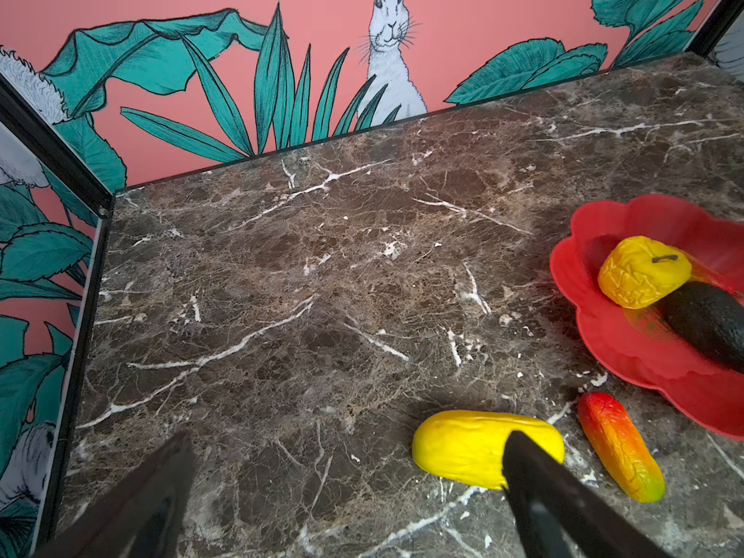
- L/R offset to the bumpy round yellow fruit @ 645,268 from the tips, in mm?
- Right: 302 millimetres.
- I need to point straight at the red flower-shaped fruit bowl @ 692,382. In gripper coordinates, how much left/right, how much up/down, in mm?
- Right: 332 millimetres; down: 137 millimetres.
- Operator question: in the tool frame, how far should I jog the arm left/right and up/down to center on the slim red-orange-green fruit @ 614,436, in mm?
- Right: 230 millimetres; down: 152 millimetres.
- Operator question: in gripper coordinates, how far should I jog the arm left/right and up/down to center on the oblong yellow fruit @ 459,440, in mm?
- Right: 96 millimetres; down: 152 millimetres.
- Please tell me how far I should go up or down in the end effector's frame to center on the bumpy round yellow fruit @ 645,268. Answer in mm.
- Down: 51 millimetres.
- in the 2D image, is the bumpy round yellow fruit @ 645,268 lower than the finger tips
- No.
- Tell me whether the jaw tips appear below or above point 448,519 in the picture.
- Above.
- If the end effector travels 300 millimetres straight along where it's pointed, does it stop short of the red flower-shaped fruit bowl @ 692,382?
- No.
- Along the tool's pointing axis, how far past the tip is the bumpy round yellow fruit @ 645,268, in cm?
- 21.7 centimetres.
